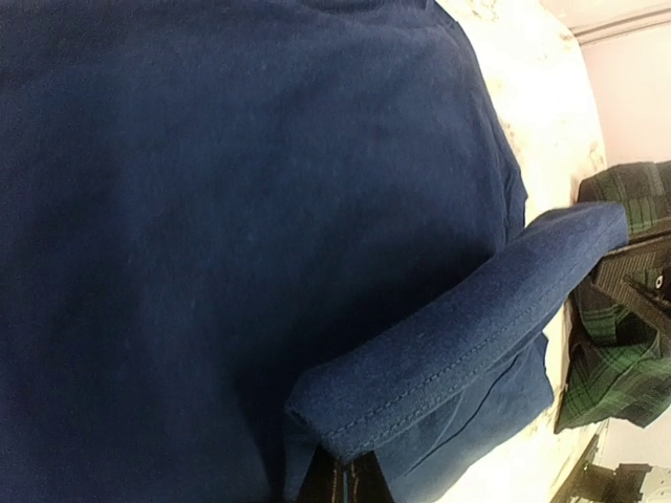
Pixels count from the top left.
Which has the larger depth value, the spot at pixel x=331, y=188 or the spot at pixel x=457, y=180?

The spot at pixel x=457, y=180

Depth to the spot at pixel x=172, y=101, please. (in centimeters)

Approximately 11.6 cm

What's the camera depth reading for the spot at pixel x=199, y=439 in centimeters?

Approximately 12.0 cm

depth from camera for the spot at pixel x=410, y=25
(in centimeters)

Approximately 18.3 cm

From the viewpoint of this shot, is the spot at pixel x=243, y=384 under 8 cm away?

No

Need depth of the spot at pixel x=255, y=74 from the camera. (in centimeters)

Approximately 13.5 cm

